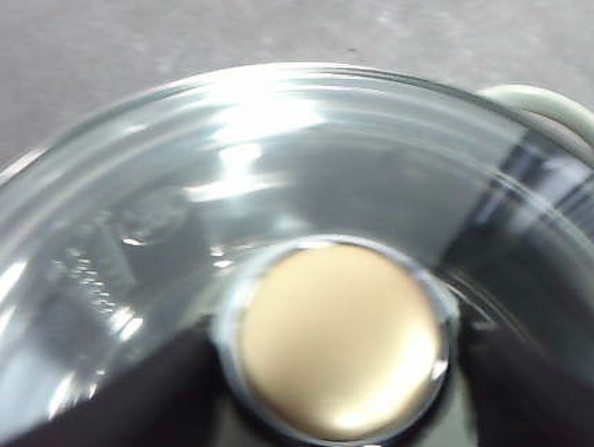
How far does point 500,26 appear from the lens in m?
0.431

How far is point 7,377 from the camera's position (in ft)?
0.637

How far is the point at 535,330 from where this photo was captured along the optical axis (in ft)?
0.686

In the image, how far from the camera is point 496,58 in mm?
416

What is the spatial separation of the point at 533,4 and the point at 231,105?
322 millimetres

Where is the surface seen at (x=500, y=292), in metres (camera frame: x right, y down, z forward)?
(0.072, 0.024, 0.217)

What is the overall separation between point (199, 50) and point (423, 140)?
239 mm

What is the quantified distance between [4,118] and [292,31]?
18.8cm

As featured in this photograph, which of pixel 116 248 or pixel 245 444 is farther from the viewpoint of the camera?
pixel 116 248

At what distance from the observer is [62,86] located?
0.401 metres

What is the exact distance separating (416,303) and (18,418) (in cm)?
13.8

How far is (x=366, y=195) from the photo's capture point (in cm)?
22.1

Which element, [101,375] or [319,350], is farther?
[101,375]

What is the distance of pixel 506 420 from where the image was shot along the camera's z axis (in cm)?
10.3

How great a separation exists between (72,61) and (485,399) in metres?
0.372

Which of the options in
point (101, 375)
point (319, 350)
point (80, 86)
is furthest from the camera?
point (80, 86)

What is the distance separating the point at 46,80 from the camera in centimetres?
40.4

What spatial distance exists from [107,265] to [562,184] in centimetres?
15.2

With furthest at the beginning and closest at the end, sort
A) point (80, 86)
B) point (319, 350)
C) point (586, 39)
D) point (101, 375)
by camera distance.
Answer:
point (586, 39) > point (80, 86) > point (101, 375) > point (319, 350)

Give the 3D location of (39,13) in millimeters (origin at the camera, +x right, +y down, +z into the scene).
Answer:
(-173, -142, 434)

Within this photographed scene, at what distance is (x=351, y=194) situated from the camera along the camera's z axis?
0.723ft

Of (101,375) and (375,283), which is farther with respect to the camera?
(101,375)

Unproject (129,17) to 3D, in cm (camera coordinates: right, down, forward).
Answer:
(-11.3, -13.9, 42.9)
